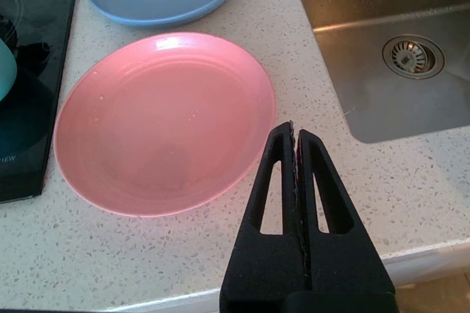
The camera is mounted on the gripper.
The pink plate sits 12.4 in from the camera.
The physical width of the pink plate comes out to 7.5 in.
